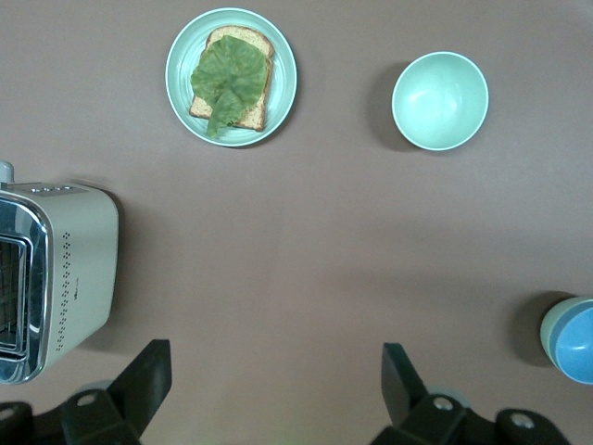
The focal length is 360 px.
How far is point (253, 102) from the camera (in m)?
0.538
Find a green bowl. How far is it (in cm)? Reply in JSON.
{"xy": [548, 324], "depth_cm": 57.0}
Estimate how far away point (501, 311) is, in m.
0.608
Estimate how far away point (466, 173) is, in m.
0.573
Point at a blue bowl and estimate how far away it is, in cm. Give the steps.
Position in the image: (577, 345)
Edges: (566, 299), (566, 375)
Size in the image = 375 − 299 = 76 px
True size ≈ 11.5 cm
Depth = focal length × true size / size in the image = 360 × 11.5 / 76 = 54.5 cm
